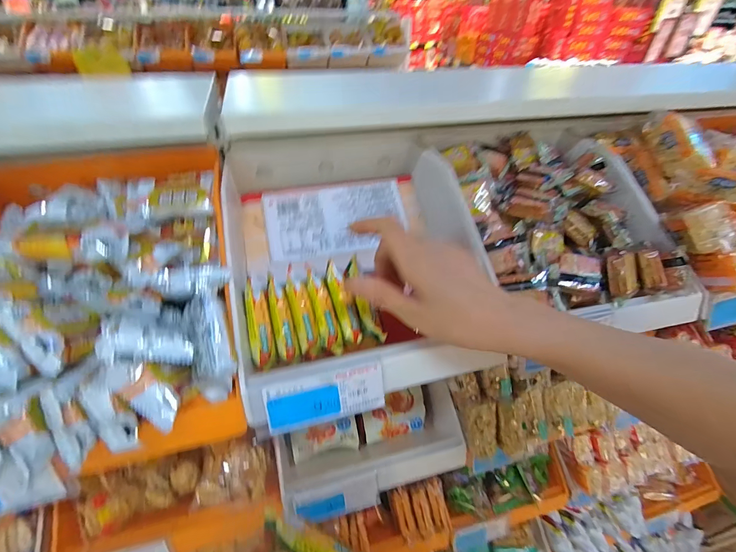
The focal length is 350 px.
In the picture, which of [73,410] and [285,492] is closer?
[73,410]

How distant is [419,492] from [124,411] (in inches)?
17.31

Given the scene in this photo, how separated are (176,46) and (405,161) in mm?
1731

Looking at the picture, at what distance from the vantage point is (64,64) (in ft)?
4.716

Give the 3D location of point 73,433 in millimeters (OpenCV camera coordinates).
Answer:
(-174, 93, 206)

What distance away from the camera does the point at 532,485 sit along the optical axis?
57.3cm

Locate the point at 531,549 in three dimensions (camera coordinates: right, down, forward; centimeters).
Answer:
(29.9, 50.1, 64.0)

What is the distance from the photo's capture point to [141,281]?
0.281 meters

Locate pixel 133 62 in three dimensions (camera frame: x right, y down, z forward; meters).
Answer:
(-1.042, -0.948, 1.550)

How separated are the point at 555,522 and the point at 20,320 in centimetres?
84.2

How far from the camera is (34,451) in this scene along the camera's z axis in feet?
0.667

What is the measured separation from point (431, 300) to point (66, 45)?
206.4 centimetres

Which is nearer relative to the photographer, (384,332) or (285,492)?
(384,332)

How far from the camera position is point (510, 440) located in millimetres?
391

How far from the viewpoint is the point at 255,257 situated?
1.243ft

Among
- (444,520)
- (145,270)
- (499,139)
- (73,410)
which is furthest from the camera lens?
(444,520)

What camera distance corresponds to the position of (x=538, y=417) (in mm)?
402

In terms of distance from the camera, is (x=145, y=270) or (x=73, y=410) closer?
(x=73, y=410)

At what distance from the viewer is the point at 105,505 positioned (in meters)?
0.364

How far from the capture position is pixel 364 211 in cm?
41.5

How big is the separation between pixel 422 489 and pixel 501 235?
38.9 centimetres

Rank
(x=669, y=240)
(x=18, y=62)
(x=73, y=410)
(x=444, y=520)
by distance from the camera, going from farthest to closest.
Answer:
(x=18, y=62) → (x=444, y=520) → (x=669, y=240) → (x=73, y=410)

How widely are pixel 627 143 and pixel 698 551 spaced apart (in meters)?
0.968
